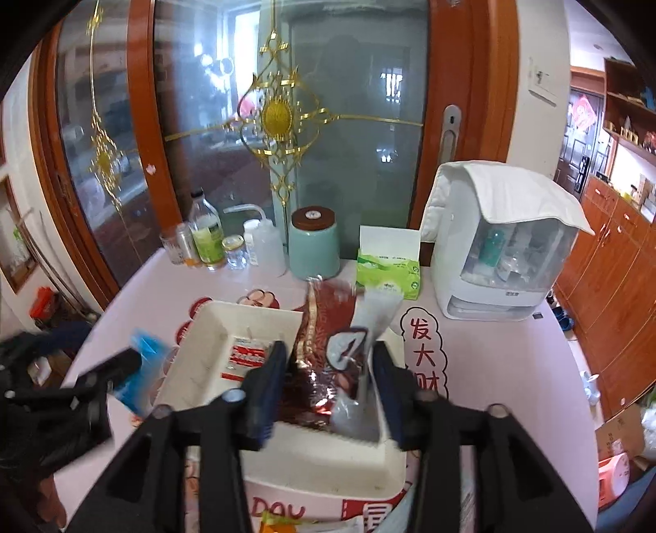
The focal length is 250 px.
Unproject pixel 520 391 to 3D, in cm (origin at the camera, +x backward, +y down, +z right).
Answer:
(-32.4, 20.0, 35.0)

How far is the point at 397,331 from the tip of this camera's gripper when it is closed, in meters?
0.341

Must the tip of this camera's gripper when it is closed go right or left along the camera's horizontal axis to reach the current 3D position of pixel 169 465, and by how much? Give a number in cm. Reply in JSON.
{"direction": "left", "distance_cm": 4.3}

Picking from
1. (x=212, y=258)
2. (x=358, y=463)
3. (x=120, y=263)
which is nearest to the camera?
(x=358, y=463)

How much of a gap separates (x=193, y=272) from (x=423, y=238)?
0.552 metres

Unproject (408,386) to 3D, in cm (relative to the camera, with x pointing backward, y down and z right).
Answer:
(-7.9, 3.6, 2.8)

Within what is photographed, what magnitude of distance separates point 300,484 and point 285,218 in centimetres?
51.9

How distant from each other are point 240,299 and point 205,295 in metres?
0.090

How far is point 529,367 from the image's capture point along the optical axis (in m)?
0.356

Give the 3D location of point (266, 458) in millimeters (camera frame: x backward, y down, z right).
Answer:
(-274, 244, -86)

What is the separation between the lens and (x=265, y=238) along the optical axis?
494 millimetres

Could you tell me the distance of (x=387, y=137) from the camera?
0.437 meters

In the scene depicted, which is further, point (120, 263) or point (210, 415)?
point (120, 263)

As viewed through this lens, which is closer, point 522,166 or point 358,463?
point 358,463

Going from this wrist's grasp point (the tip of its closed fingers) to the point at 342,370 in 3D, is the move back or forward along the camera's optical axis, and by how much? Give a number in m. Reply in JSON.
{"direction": "back", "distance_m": 0.022}

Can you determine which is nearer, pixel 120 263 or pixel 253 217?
pixel 253 217

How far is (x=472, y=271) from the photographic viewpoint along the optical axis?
0.377m

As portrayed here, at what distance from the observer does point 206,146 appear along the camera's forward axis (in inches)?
18.55

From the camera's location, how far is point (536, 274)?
35.3 centimetres

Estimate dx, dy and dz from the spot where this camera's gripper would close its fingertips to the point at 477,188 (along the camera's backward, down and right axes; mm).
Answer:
(-151, -164, 201)

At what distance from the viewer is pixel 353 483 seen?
250 millimetres

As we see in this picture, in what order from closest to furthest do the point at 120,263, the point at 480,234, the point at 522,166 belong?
the point at 480,234
the point at 522,166
the point at 120,263

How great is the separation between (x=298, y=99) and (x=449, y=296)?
0.476 metres

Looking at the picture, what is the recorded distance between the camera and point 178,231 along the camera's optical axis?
521 millimetres

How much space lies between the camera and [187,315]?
46.7cm

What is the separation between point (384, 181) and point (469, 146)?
0.670 ft

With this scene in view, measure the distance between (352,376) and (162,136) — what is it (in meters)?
0.669
